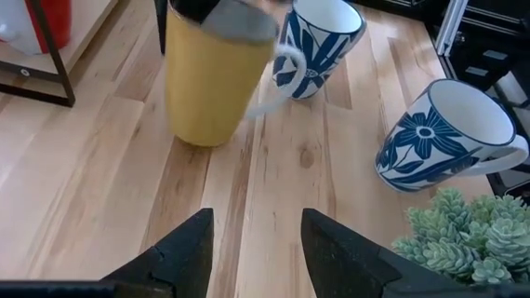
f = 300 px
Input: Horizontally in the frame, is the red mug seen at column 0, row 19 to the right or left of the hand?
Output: Left.
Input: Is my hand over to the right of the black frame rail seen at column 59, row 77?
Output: Yes.
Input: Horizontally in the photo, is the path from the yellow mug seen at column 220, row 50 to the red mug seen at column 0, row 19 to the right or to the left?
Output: Left.
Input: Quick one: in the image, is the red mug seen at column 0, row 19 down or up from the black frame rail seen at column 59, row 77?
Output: Up.
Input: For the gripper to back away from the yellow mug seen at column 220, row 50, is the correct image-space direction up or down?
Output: Down.
